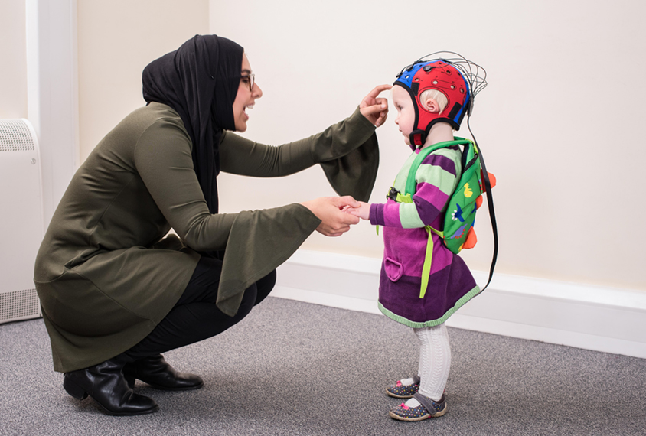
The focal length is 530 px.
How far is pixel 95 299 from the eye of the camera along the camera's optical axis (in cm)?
140

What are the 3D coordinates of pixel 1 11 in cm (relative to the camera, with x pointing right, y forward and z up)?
(-127, 209, 81)

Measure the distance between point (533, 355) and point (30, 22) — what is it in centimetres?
236

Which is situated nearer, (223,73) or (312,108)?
(223,73)

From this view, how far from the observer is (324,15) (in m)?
2.60

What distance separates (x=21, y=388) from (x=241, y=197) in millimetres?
1582

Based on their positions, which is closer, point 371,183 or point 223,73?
point 223,73

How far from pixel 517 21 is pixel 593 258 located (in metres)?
1.03

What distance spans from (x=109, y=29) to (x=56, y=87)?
406mm

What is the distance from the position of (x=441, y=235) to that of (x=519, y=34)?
120 cm

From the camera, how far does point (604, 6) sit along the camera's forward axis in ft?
6.75

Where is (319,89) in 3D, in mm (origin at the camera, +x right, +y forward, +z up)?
(-17, 2656, 646)

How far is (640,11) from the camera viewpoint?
6.59ft

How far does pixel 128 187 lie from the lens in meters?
1.44

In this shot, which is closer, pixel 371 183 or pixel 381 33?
pixel 371 183

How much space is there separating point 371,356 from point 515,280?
746mm

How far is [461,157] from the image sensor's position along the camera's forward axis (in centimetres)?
145

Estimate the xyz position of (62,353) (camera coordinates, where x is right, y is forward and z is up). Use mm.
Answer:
(-711, 1447, -368)

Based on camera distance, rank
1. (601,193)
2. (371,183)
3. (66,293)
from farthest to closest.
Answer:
(601,193), (371,183), (66,293)

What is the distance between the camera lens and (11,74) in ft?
7.07

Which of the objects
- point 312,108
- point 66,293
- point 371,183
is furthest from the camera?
point 312,108

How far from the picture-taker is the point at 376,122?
166 cm

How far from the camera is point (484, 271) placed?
238 centimetres
